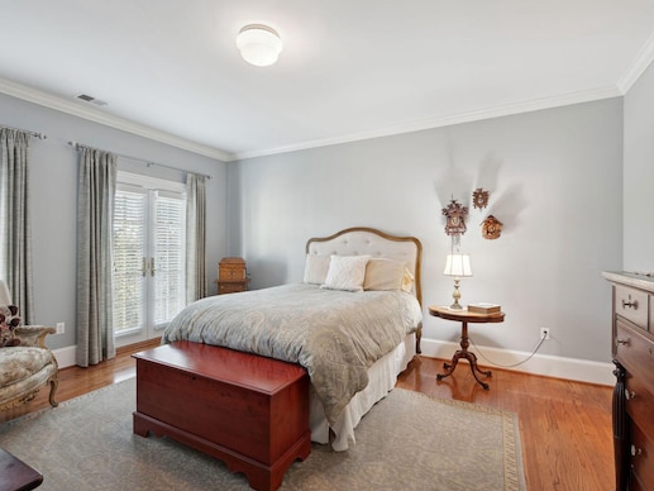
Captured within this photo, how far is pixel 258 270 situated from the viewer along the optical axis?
5.09 m

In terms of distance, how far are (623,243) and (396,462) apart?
2.79 m

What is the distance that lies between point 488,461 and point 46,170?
14.3ft

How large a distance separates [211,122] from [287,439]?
3.43m

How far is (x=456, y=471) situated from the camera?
1.94 meters

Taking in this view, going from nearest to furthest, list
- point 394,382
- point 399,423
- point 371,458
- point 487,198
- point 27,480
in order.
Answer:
point 27,480
point 371,458
point 399,423
point 394,382
point 487,198

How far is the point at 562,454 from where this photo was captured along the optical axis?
214 centimetres

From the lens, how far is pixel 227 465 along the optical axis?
6.18 ft

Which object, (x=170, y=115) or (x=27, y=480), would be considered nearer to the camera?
(x=27, y=480)

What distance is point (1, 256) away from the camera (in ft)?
9.47

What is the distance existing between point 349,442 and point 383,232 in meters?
2.53

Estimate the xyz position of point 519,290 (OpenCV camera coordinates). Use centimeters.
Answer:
(192, 45, 354)

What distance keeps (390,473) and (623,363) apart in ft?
4.07

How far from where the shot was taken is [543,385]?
3211 millimetres

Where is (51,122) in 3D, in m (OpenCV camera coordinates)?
(-2.72, -1.22, 3.26)

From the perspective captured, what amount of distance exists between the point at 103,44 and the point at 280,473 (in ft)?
9.93

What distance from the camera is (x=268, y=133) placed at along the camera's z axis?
4.35 meters

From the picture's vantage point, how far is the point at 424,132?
3966 mm

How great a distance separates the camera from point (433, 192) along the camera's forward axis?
391cm

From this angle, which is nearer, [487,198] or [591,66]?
[591,66]

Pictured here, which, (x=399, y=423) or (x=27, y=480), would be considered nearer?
(x=27, y=480)

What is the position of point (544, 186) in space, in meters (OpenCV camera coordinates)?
(2.11, -0.58, 3.44)

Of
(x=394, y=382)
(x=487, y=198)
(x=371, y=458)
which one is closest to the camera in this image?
(x=371, y=458)
